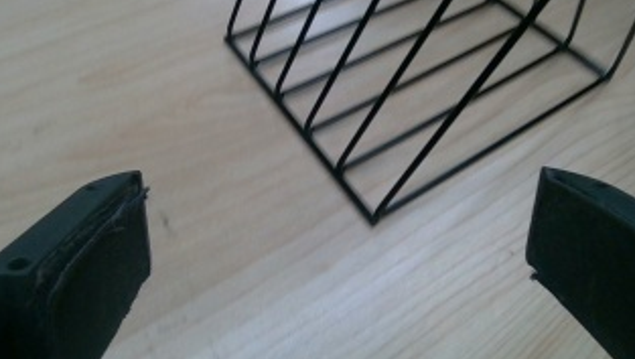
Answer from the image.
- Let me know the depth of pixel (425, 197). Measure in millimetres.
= 233
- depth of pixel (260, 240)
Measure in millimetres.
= 215
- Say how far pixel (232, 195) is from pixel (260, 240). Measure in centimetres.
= 2.9
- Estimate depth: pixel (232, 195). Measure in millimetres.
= 226
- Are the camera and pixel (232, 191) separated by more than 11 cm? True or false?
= true
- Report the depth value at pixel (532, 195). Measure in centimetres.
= 23.7
